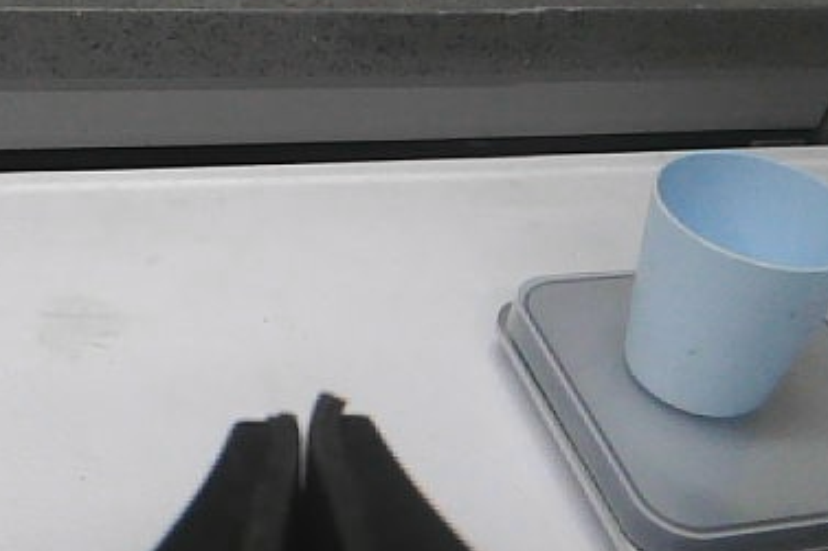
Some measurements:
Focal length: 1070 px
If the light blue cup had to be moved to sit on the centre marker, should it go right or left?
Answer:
left
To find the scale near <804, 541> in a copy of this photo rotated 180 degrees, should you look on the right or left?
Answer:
left
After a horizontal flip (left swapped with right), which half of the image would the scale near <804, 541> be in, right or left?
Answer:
left
